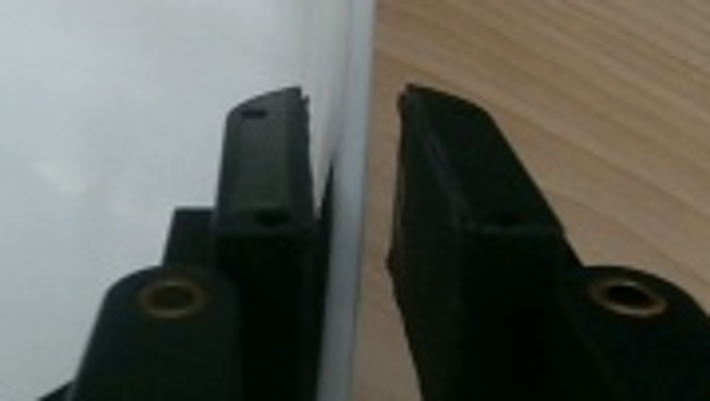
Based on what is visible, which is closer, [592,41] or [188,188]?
[188,188]

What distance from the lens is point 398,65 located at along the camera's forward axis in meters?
0.213

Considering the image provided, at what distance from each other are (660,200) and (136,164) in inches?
4.60

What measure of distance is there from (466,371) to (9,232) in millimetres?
131

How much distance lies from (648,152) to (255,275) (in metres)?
0.151

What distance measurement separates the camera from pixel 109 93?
0.197 metres

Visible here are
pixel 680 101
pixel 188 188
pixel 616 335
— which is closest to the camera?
pixel 616 335

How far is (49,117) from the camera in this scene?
0.632ft

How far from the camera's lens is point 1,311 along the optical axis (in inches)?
6.71

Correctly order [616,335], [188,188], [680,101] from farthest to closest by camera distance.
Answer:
[680,101] → [188,188] → [616,335]

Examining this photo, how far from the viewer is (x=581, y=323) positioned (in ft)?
0.229

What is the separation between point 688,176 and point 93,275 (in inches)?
5.27

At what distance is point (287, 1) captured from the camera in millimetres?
211

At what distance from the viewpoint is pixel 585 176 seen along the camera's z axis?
20.2 centimetres

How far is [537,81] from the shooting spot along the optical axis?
0.701 feet

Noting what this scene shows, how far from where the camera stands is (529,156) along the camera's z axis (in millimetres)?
202

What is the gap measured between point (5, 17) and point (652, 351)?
18.5 centimetres

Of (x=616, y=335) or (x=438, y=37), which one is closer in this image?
(x=616, y=335)

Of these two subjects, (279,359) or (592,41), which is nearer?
(279,359)

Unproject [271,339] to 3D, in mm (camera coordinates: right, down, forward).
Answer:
(-8, 12, 78)

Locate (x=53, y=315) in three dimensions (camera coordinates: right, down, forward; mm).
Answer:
(-61, 23, 171)

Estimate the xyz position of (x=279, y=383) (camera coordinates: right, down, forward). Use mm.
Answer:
(-7, 16, 78)
